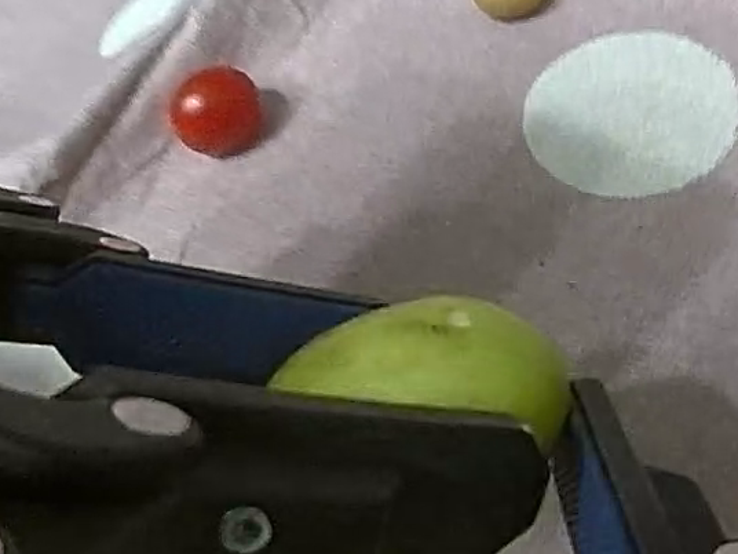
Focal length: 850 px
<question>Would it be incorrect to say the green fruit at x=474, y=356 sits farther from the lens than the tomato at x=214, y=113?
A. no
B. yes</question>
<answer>B</answer>
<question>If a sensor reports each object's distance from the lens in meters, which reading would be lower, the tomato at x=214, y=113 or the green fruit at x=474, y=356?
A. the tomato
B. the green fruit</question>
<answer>B</answer>
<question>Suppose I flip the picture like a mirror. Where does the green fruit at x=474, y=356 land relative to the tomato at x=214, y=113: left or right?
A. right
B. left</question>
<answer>B</answer>
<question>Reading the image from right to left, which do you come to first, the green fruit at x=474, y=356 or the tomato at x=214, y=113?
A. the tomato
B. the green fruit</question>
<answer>B</answer>
